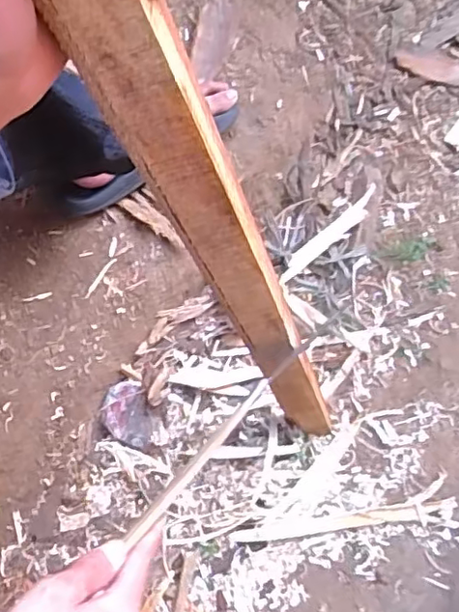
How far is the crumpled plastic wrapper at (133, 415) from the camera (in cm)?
73.0
